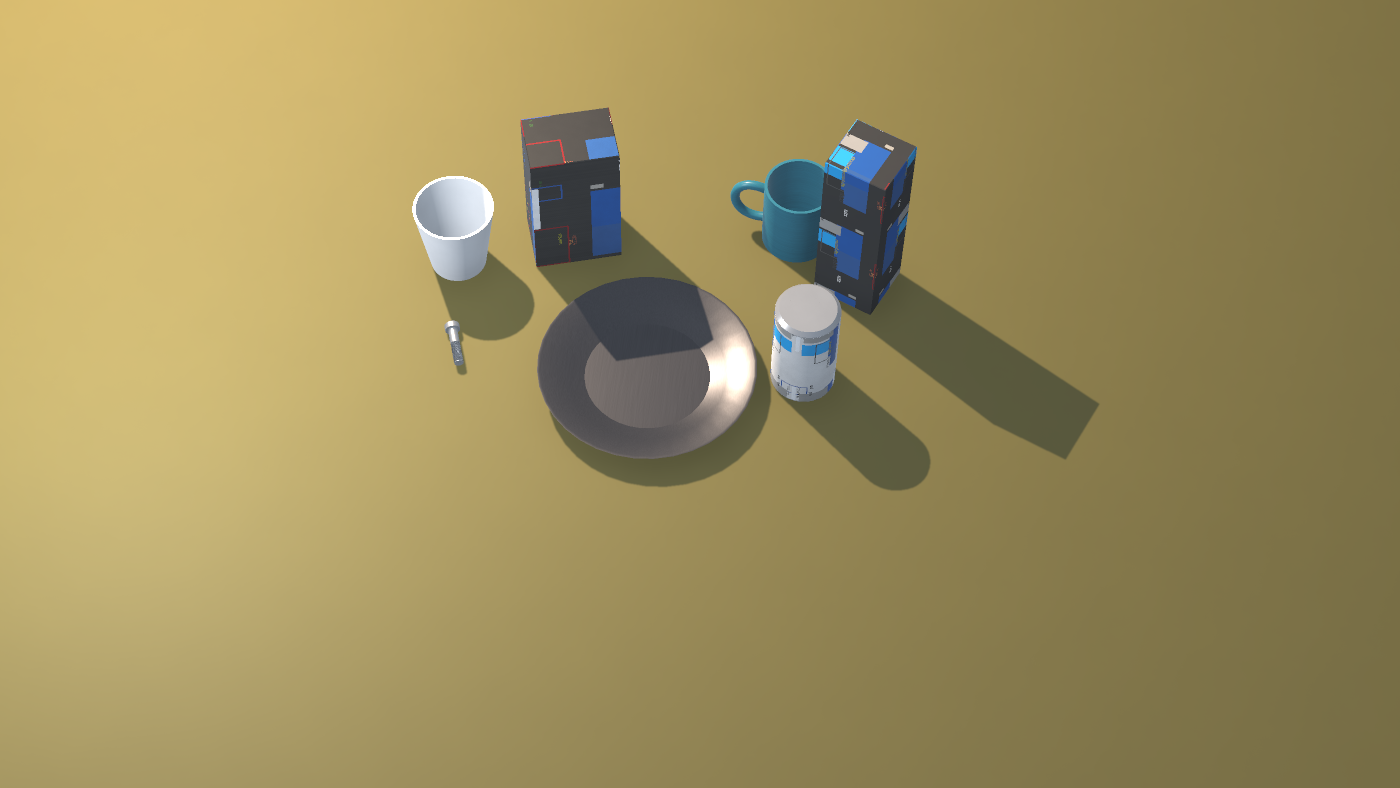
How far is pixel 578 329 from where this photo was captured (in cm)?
257.3

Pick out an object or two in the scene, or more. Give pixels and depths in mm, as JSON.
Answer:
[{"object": "box", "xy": [572, 186], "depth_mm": 2530}, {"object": "cup", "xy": [455, 225], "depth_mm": 2636}]

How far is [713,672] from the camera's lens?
7.774 ft

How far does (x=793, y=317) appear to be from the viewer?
2451 mm

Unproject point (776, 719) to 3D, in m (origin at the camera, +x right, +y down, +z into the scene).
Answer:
(0.072, 0.307, 2.343)

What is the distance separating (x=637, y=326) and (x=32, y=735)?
2.398ft

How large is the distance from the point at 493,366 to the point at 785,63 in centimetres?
51.8

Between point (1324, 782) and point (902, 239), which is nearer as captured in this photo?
point (1324, 782)

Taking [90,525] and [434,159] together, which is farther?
[434,159]

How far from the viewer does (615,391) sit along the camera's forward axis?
2541mm

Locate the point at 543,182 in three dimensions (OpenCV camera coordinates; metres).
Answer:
(-0.159, -0.214, 2.516)

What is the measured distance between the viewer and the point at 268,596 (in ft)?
7.900

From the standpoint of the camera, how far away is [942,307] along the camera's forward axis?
2.611 metres

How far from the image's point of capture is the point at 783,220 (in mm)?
2587

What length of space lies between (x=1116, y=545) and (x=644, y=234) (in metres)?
0.605

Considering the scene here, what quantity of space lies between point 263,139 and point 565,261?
37.5 centimetres

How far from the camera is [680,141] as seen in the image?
2.731 metres

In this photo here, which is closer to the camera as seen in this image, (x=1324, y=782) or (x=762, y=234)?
(x=1324, y=782)
